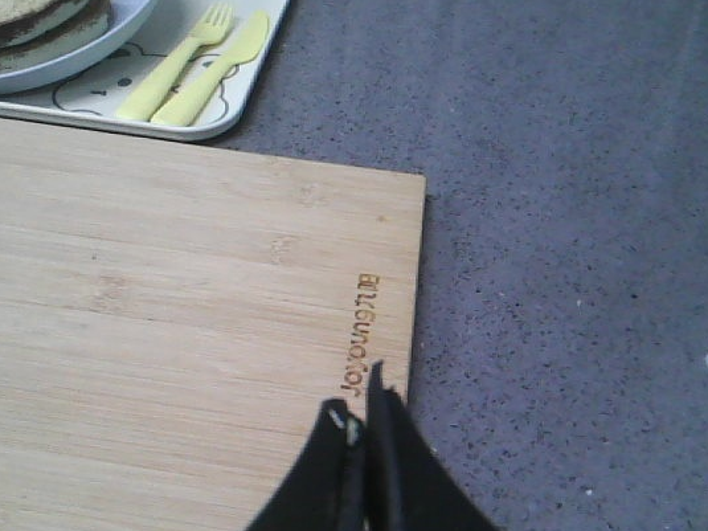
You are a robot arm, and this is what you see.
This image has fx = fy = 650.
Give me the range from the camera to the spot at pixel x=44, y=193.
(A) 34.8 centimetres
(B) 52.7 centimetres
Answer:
(A) 34.8 centimetres
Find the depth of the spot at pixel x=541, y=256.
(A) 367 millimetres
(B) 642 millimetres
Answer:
(A) 367 millimetres
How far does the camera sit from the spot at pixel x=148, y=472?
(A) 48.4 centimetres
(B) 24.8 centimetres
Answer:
(B) 24.8 centimetres
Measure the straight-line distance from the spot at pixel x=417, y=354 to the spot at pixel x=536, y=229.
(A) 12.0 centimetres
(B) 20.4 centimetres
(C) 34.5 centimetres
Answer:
(A) 12.0 centimetres
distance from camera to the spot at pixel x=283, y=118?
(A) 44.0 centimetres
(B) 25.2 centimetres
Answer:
(A) 44.0 centimetres
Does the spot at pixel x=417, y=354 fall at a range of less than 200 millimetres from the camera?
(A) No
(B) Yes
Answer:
(A) No
